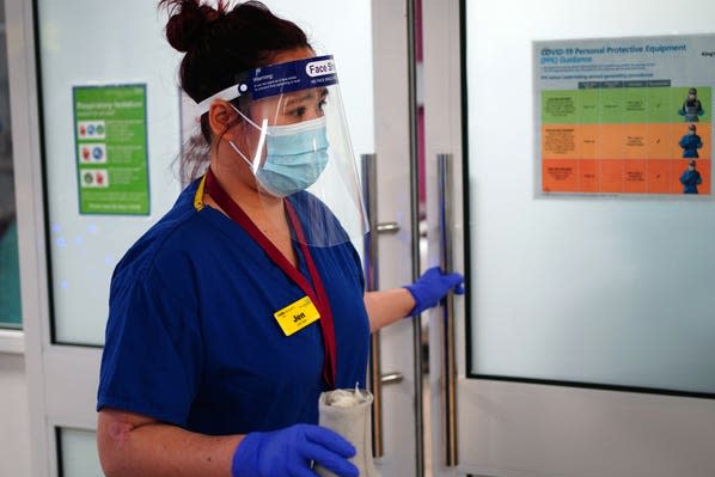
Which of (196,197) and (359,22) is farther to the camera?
(359,22)

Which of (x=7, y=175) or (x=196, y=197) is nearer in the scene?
(x=196, y=197)

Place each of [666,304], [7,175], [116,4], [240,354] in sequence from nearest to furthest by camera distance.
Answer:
[240,354], [666,304], [116,4], [7,175]

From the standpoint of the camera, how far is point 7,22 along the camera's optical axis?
2.46 meters

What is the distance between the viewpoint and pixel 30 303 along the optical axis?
2549 millimetres

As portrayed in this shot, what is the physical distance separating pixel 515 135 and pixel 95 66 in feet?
3.72

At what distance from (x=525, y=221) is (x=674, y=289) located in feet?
1.14

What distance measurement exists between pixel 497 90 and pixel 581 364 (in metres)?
0.64

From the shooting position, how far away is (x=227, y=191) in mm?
1605

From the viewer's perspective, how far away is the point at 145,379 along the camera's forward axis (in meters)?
1.42

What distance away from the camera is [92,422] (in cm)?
252

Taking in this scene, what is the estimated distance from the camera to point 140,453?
4.61 feet

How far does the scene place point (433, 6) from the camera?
2.06 meters

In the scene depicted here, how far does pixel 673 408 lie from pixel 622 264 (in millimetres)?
320

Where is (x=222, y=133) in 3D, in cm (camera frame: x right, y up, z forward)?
(-23, 18, 157)

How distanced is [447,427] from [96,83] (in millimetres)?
1265

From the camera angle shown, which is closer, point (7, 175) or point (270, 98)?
point (270, 98)

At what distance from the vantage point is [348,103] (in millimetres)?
2187

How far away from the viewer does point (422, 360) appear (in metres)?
2.22

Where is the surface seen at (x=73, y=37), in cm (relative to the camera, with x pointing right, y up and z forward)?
(-75, 53, 245)

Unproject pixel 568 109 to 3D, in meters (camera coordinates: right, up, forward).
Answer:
(0.45, 0.28, 1.98)

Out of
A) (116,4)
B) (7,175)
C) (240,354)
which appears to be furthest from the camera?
(7,175)

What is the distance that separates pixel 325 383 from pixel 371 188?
0.64 m
